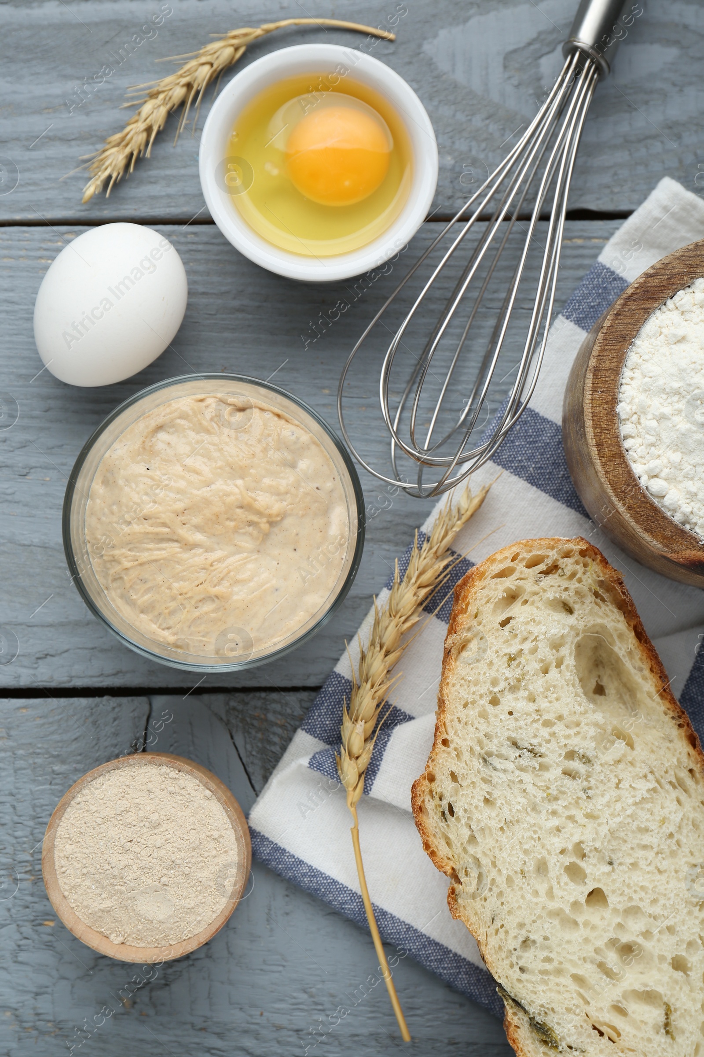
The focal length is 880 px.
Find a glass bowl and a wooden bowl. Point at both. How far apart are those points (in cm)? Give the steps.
Glass bowl: pixel (229, 638), depth ≈ 27.3 cm
Wooden bowl: pixel (123, 947), depth ≈ 28.4 cm
Difference in the image plane ≈ 10.6 cm
Depth difference = 28.4 - 27.3 = 1.1 cm
Distance = √(difference in the image plane² + depth difference²) = √(10.6² + 1.1²) = 10.7 cm
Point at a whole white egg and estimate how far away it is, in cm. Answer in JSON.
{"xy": [110, 304], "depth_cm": 27.4}
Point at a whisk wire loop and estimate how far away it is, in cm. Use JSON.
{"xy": [480, 268], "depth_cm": 31.0}
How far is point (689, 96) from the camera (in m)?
0.309
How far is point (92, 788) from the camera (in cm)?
28.6
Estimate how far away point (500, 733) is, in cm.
27.8
